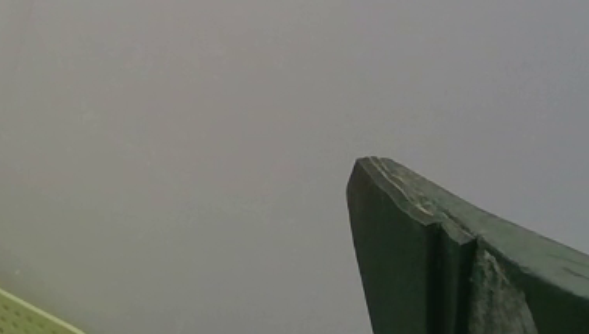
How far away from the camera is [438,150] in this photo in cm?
54.6

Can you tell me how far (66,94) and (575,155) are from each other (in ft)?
1.43

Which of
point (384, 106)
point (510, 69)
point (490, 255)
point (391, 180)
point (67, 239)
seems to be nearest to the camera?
point (490, 255)

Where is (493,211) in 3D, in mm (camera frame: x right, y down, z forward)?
(147, 32, 550)

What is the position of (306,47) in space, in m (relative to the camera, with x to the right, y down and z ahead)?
(0.008, -0.097, 0.549)

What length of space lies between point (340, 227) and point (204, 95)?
0.16 m

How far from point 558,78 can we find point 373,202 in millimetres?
414

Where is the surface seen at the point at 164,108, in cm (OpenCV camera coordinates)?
(-11.9, -5.3, 60.2)

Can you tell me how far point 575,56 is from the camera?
500mm

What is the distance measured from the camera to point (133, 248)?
2.153ft

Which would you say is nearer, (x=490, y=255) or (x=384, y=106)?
(x=490, y=255)

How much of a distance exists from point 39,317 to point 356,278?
0.33 m

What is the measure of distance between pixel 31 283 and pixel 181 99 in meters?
0.28

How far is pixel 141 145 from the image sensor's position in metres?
0.62

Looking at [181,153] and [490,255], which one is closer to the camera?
[490,255]

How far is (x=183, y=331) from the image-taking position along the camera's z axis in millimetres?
666

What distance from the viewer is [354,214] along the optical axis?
0.15 metres

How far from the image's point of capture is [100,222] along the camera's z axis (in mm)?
658

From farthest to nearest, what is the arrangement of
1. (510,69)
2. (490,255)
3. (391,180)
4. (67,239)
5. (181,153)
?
(67,239)
(181,153)
(510,69)
(391,180)
(490,255)

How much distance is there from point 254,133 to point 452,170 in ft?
0.53

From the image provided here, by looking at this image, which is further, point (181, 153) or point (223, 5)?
point (181, 153)

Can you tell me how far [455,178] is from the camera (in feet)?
1.80

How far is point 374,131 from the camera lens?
0.56 m
